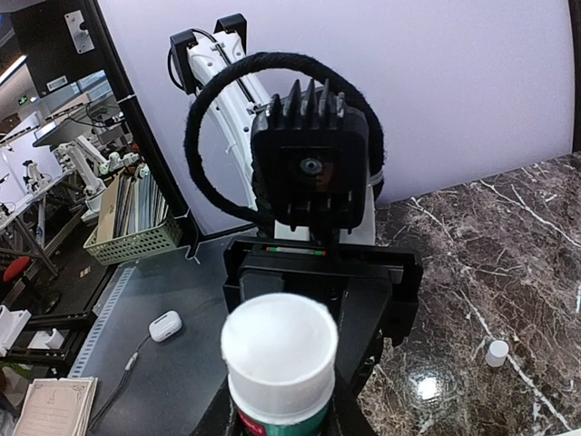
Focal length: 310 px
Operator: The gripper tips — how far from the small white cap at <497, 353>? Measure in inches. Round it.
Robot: Approximately 12 in.
